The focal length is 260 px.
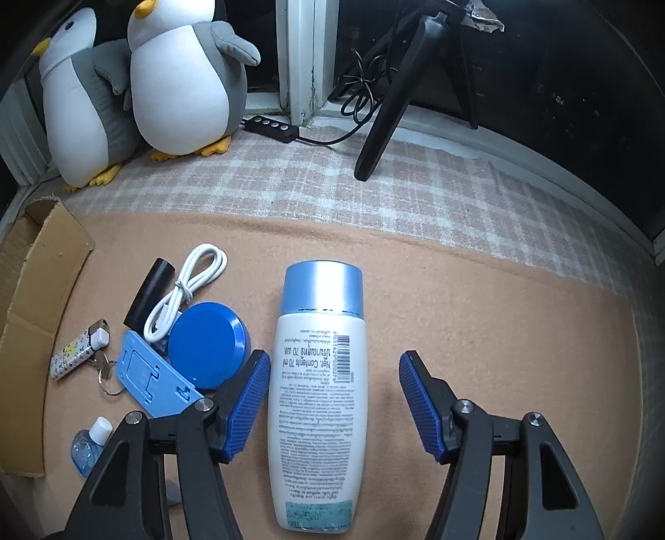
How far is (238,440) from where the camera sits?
0.233ft

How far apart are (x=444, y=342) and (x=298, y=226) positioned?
0.125 meters

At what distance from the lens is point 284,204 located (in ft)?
0.620

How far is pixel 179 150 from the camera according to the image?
0.202 metres

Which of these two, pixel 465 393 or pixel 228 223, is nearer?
pixel 465 393

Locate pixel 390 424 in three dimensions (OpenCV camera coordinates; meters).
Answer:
(0.031, 0.073, 0.125)

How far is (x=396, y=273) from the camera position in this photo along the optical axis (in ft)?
0.543

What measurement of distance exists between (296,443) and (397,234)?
14.9cm

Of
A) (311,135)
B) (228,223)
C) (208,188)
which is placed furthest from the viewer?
(311,135)

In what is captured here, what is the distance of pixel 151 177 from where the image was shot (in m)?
0.209

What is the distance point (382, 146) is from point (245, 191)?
119 mm

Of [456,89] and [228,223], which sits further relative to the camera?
[456,89]

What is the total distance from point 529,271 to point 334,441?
203 mm

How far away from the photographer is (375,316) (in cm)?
15.2

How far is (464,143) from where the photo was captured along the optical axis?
251 mm

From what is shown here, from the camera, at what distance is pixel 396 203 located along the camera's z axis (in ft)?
0.647

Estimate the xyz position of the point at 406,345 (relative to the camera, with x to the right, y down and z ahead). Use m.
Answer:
(0.043, 0.033, 0.145)
